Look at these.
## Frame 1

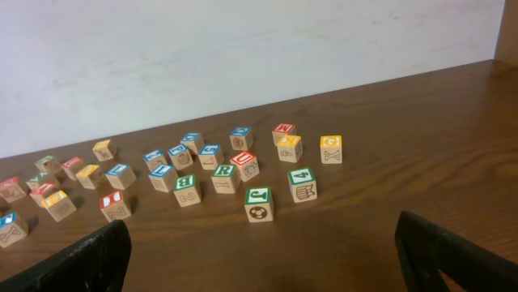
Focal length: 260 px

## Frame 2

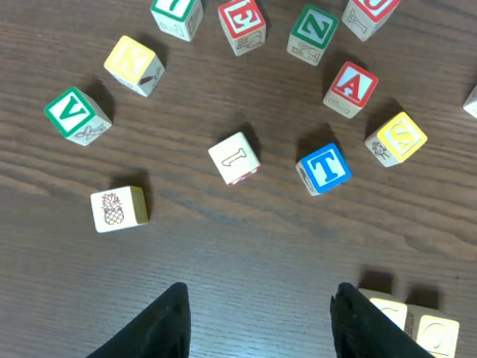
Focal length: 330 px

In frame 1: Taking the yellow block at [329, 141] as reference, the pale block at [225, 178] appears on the left side in the photo.
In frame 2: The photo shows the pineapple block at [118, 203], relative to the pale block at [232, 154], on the left.
